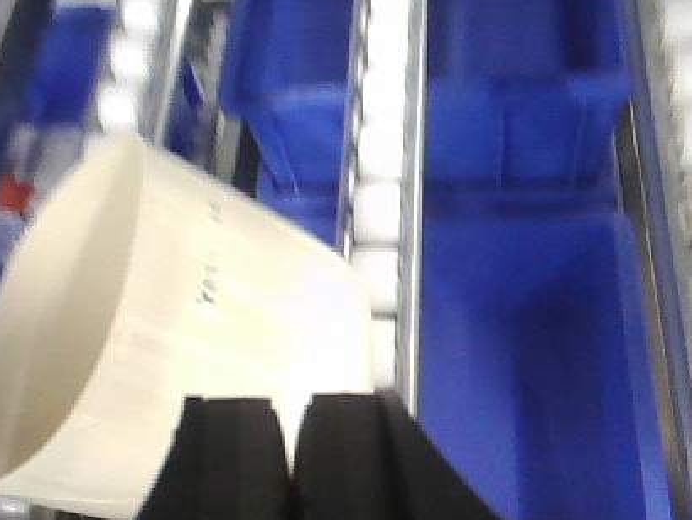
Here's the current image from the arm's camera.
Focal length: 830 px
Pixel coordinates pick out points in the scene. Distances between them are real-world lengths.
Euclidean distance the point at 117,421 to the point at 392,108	23 centimeters
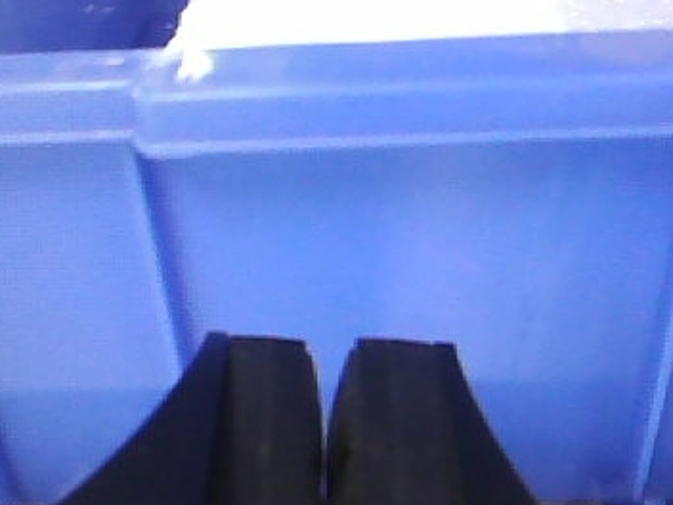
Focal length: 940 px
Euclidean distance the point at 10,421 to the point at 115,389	4 centimeters
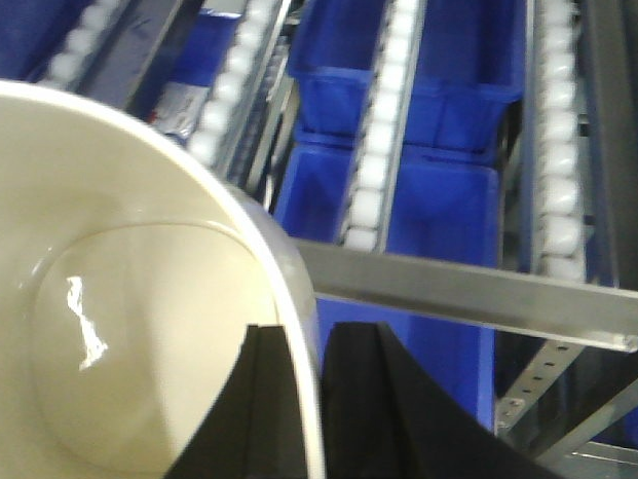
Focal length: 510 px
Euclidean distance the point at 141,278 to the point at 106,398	4 centimeters
